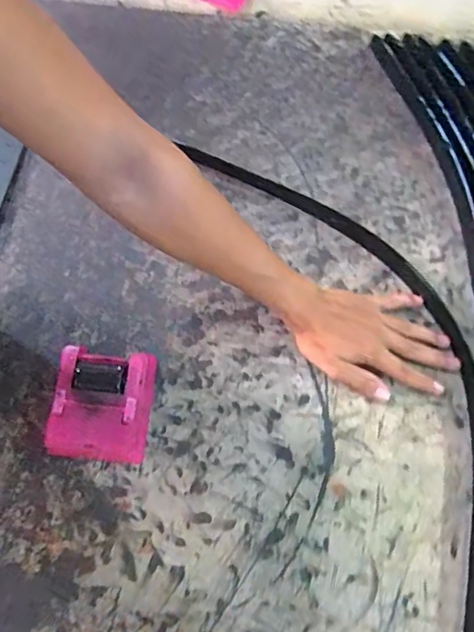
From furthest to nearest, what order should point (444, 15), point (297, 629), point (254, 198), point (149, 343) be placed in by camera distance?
point (444, 15), point (254, 198), point (149, 343), point (297, 629)

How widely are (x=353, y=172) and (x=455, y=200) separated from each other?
0.124m

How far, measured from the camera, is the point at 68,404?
0.512m

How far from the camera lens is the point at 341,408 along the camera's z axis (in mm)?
550

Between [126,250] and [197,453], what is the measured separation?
0.250 metres

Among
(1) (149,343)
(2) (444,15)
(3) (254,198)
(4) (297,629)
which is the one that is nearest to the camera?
(4) (297,629)

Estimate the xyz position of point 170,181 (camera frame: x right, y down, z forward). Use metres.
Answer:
(-0.053, -0.106, 0.412)

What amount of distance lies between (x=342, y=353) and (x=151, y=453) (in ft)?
0.741

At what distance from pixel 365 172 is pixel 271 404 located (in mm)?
308

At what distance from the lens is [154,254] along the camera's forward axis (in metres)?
0.613

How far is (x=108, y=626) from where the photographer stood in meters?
0.476

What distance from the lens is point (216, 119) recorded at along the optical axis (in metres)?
0.665

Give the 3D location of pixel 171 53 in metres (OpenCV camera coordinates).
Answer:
(-0.088, -0.348, 0.700)

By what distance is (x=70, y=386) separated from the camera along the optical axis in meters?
0.521

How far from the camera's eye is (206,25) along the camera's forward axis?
0.710m

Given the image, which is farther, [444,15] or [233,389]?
[444,15]

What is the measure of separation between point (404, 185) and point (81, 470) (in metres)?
0.498

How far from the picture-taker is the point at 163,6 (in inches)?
29.20

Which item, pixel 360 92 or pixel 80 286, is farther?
pixel 360 92

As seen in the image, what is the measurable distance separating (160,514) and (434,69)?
61.7 cm

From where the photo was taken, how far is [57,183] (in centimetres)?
64.0

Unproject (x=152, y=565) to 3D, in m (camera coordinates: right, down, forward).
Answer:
(-0.084, 0.248, 0.498)
